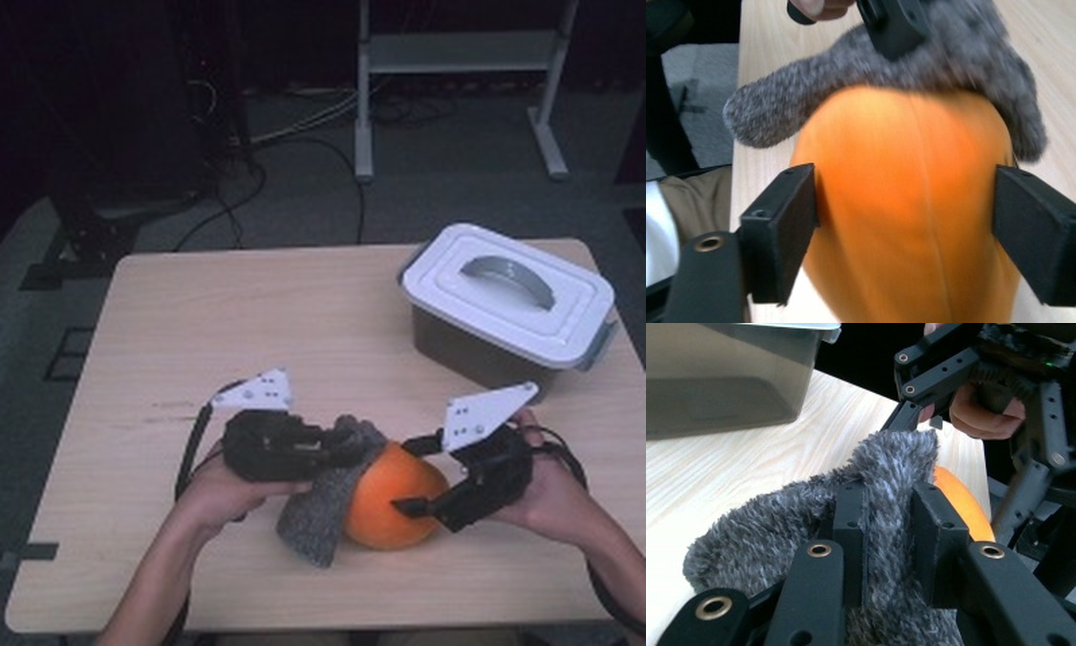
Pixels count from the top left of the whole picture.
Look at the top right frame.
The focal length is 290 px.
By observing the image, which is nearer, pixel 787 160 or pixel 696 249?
pixel 696 249

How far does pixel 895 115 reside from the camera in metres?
0.104

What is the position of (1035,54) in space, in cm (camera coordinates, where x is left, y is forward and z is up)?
(-19.5, 31.6, 12.0)

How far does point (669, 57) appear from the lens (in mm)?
1518

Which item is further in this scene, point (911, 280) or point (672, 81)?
point (672, 81)

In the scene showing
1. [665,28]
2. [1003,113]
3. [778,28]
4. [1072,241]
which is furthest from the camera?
[778,28]

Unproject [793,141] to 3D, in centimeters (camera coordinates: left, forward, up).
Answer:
(6.1, 26.8, 1.8)

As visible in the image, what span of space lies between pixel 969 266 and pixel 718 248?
77mm

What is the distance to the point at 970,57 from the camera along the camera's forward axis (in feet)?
0.337

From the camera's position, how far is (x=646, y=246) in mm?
279

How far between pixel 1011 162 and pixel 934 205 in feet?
0.161

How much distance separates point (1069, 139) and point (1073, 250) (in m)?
0.232

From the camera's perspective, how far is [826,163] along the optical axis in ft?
0.311

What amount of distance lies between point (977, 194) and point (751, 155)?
0.221m

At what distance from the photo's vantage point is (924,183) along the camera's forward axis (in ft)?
0.304

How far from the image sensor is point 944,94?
0.109 metres

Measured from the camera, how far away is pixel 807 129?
4.18 inches
